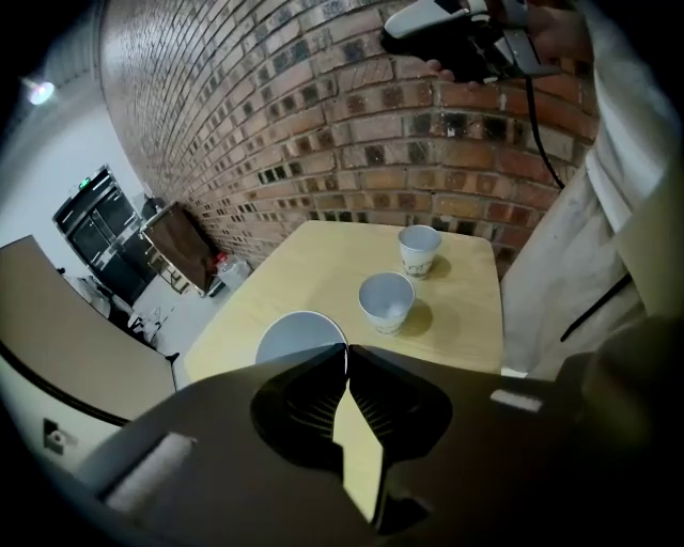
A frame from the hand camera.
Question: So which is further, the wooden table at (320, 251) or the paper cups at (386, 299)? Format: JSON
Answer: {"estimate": "wooden table"}

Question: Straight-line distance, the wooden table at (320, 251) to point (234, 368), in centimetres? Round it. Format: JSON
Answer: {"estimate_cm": 35}

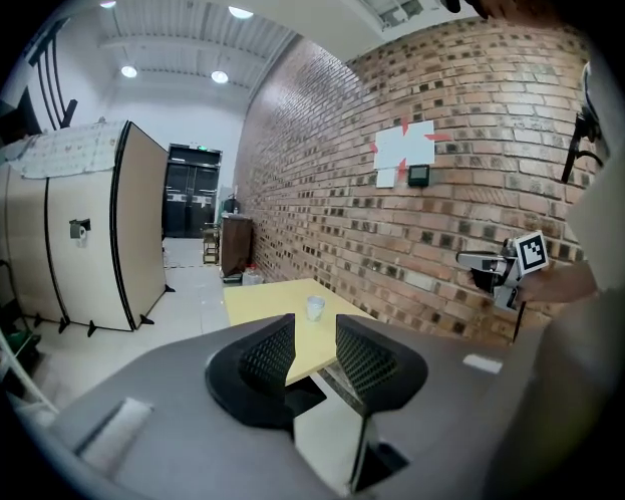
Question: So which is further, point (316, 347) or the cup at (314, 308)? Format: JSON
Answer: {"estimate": "cup at (314, 308)"}

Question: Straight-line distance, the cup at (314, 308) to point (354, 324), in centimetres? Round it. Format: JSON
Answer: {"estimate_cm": 55}

